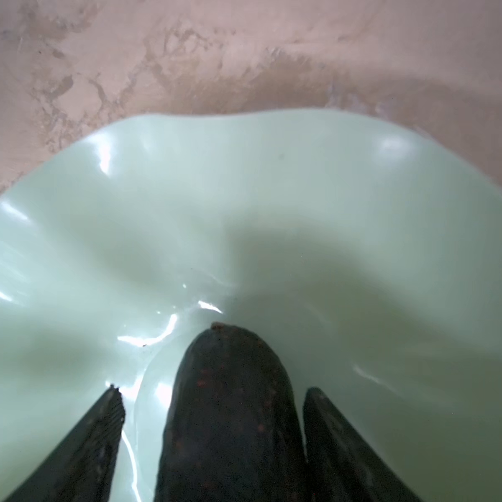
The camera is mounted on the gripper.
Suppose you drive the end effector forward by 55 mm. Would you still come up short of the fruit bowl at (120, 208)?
no
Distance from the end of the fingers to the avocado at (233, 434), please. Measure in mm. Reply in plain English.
The distance from the fingertips to the avocado at (233, 434) is 18 mm.
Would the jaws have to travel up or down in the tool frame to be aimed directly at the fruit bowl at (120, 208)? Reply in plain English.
In the gripper's own frame, the vertical direction toward the fruit bowl at (120, 208) is up.
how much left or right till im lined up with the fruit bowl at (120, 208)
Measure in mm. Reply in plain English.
The TCP must translate sideways to align with the fruit bowl at (120, 208), by 31 mm left.
